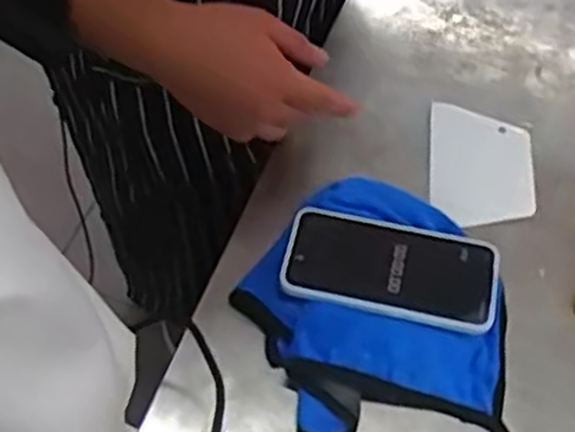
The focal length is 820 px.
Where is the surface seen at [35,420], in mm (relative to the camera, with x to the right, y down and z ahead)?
(-103, 83, 333)

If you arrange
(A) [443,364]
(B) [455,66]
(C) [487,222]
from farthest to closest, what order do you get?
(B) [455,66]
(C) [487,222]
(A) [443,364]

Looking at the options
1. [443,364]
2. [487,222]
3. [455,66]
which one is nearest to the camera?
[443,364]

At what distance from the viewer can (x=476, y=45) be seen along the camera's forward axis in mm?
779

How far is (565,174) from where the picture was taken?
0.71 metres

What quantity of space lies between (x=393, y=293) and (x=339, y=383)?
2.98 inches

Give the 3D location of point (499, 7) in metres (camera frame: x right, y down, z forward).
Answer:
(0.206, -0.202, 0.797)

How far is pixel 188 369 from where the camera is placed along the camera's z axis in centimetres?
60.1

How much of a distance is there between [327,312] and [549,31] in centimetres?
37.6

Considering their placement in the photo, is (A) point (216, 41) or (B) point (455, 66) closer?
(A) point (216, 41)

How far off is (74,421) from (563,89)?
1.869ft

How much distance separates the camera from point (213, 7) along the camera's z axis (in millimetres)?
594

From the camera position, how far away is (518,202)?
26.45 inches

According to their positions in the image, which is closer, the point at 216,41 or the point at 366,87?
the point at 216,41

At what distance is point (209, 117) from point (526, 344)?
0.30 m

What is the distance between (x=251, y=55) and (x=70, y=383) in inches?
13.21

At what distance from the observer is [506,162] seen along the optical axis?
69.3cm

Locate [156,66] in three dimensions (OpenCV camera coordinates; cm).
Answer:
(-9.6, -11.0, 60.0)

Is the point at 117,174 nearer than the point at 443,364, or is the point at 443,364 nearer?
the point at 443,364

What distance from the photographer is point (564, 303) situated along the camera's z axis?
63.6 cm

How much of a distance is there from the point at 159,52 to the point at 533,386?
1.207 feet

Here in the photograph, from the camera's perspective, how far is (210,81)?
606mm

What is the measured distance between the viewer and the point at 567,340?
0.62 meters
